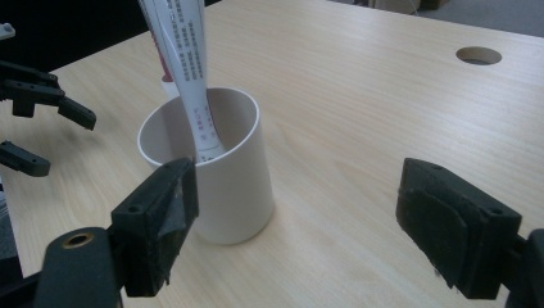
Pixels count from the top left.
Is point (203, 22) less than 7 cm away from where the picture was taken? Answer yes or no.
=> no
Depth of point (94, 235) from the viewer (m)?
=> 0.062 m
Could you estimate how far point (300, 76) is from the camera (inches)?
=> 14.8 in
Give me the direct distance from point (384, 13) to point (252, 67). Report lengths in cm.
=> 26.2 cm
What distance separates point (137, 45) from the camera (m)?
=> 0.528 m
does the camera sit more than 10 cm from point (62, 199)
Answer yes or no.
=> yes
